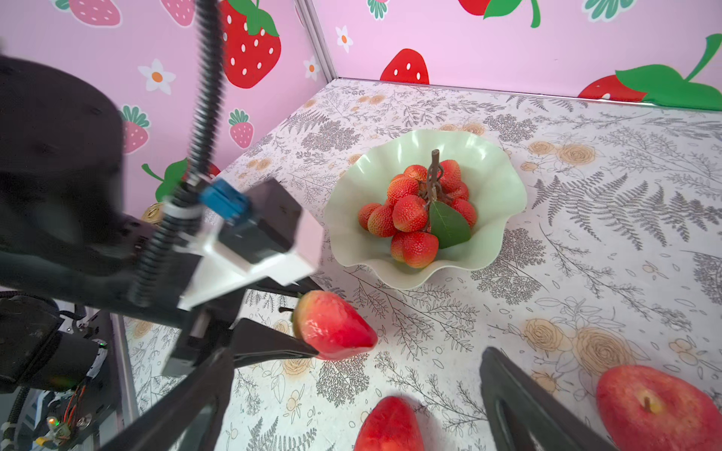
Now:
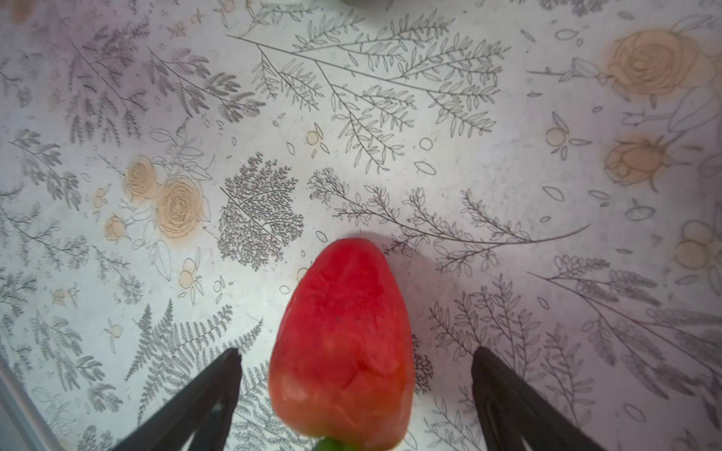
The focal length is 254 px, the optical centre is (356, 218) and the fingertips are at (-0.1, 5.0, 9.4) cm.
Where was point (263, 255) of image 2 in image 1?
[342, 397]
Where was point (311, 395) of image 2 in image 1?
out of view
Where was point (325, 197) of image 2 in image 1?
[383, 368]
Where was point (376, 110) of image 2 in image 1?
[414, 326]
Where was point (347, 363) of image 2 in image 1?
out of view
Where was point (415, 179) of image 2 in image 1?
[432, 368]
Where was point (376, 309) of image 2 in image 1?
[408, 437]
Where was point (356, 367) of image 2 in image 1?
out of view
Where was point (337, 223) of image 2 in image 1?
[388, 386]
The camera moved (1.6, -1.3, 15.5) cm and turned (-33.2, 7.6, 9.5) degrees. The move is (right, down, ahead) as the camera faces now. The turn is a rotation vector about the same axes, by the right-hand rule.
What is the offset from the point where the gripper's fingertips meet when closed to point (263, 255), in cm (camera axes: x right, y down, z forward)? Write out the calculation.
Same point in image 1: (342, 397)
Lens distortion: small
Without the rotation = (342, 397) rotated by (33.2, -7.6, -9.5) degrees = (326, 230)
Disparity in x = 326 − 263 = 63 px
Pixels from centre = 326 − 356 = -30 px
Depth = (focal length × move right − pixels from centre × move ahead) / disparity = (254 × 1.6 − (-30) × 15.5) / 63 = (406.4 − (-465)) / 63 = 871.4 / 63 = 13.8 cm
Right of the camera ≈ -5.1 cm
Down from the camera ≈ 1.8 cm
Offset = (right, down, depth) − fingertips = (-5.1, 1.8, 13.8) − (-0.1, 5.0, 9.4) = (-5.0, -3.2, 4.4) cm
Between the fingers? no
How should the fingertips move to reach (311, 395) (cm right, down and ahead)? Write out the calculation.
Same point in image 1: out of view, so can't triangulate
Depth by eye ≈ 7.7 cm
Right of the camera ≈ -1.4 cm
Down from the camera ≈ 5.0 cm
Offset = (right, down, depth) − fingertips = (-1.4, 5.0, 7.7) − (-0.1, 5.0, 9.4) = (-1.3, 0.0, -1.7) cm
Between the fingers? yes
